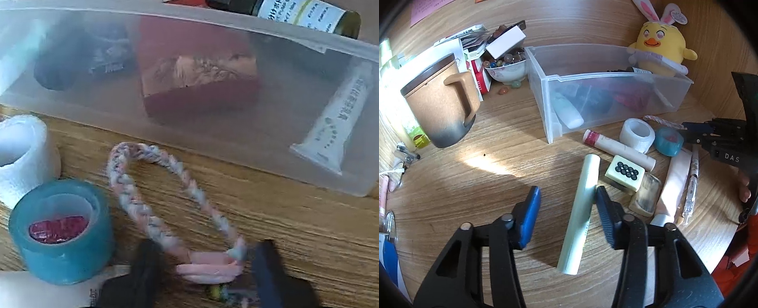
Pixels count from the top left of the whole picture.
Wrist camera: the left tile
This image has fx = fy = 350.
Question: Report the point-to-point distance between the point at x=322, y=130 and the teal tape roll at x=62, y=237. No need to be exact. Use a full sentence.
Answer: The distance separating the point at x=322, y=130 and the teal tape roll at x=62, y=237 is roughly 4 inches.

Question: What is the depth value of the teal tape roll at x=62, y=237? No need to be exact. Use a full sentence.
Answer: The scene depth at the teal tape roll at x=62, y=237 is 5 inches.

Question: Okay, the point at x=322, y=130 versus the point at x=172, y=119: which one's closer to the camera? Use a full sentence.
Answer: In the depth comparison of the point at x=322, y=130 and the point at x=172, y=119, the closer one is the point at x=322, y=130.

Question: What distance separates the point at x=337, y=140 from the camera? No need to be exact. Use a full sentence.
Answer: The estimated depth of the point at x=337, y=140 from the camera is 5 inches.

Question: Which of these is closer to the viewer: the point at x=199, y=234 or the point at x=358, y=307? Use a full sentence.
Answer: Out of the point at x=199, y=234 and the point at x=358, y=307, closest to the camera is the point at x=358, y=307.

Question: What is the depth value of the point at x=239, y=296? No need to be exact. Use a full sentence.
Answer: The estimated depth of the point at x=239, y=296 from the camera is 5 inches.

